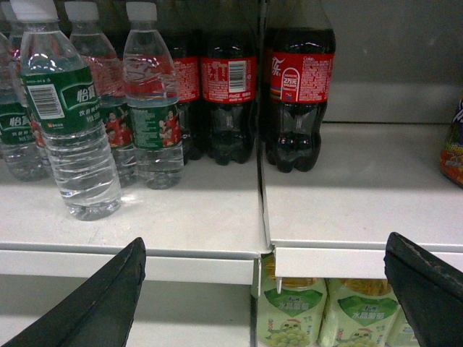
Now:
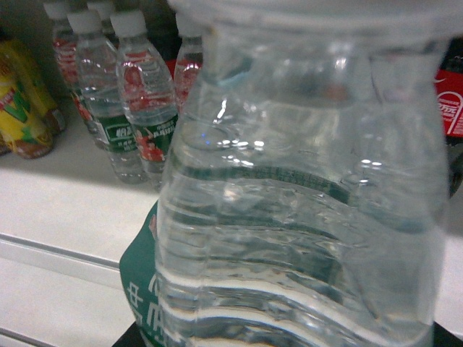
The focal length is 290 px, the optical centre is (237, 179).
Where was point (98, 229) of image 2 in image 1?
out of view
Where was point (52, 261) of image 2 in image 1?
out of view
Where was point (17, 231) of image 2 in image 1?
out of view
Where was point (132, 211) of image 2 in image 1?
[27, 202]
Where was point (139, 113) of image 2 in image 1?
hidden
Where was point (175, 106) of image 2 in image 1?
hidden
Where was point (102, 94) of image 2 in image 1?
out of view
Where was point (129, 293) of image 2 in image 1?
on the gripper
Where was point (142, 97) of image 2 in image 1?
hidden
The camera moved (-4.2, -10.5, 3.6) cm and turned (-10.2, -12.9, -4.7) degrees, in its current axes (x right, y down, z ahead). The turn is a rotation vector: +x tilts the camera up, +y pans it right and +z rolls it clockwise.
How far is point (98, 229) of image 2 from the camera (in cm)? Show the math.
Match in image 1: out of view, so can't triangulate
Depth by eye ≈ 36.8 cm
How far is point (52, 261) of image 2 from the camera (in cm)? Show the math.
Match in image 1: out of view, so can't triangulate
Depth by eye ≈ 35.2 cm
